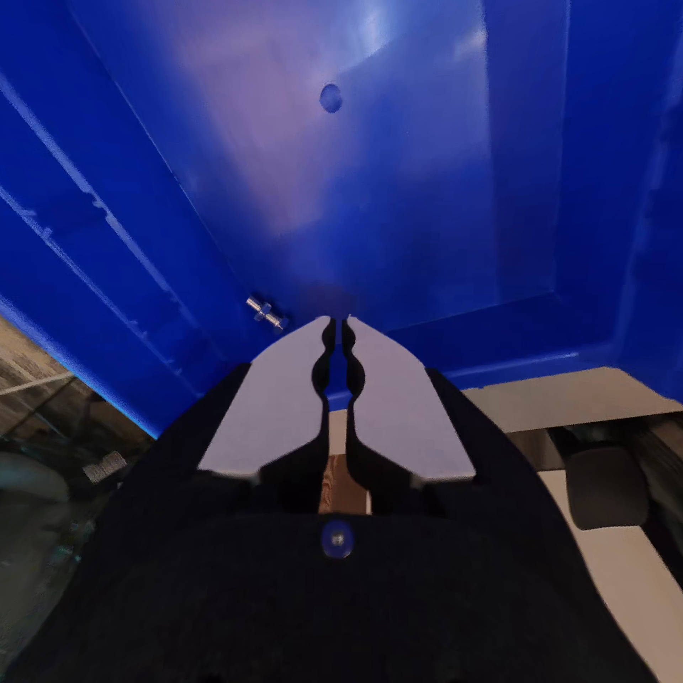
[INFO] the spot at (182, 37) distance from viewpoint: 12.0 cm.
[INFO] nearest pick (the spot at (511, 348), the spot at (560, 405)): The spot at (511, 348).
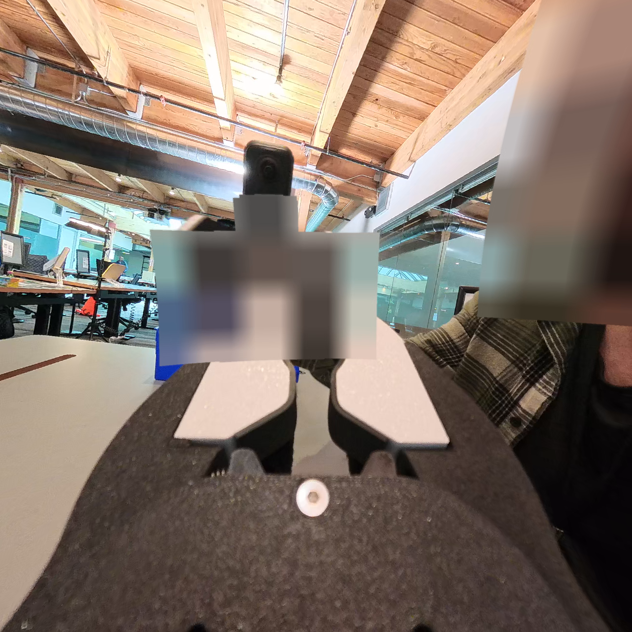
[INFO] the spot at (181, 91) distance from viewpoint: 339.3 cm.
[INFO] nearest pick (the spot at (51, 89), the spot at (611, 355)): The spot at (611, 355).
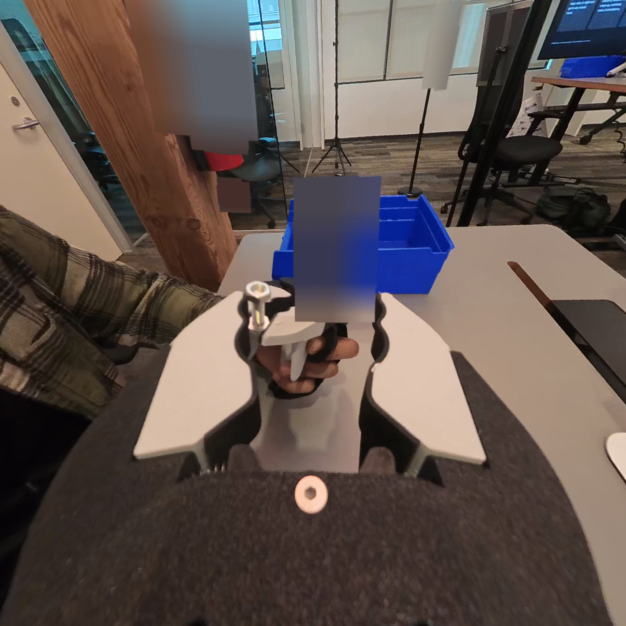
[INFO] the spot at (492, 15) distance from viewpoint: 131.8 cm.
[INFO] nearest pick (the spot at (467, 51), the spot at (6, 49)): The spot at (6, 49).
